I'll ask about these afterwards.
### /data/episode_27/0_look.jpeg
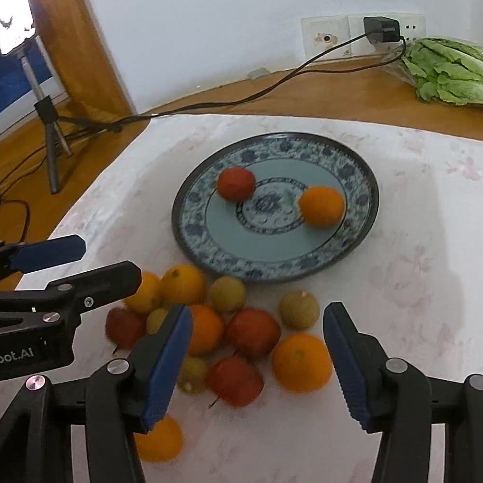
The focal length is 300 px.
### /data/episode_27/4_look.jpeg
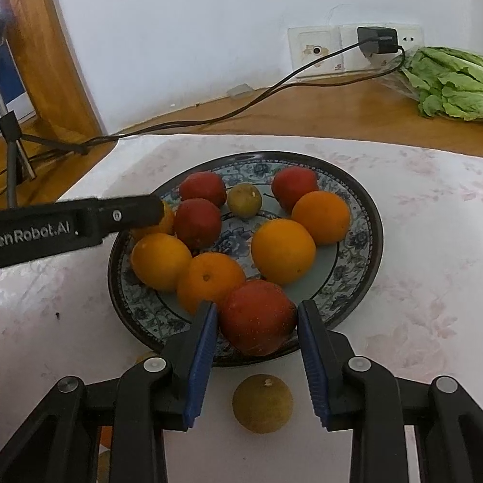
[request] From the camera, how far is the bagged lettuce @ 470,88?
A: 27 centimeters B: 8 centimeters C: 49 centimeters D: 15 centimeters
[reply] A
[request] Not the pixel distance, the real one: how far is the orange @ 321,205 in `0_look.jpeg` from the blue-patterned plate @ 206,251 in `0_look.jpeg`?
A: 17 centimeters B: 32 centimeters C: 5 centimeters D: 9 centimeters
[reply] D
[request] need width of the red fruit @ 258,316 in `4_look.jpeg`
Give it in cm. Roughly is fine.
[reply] 3 centimeters.
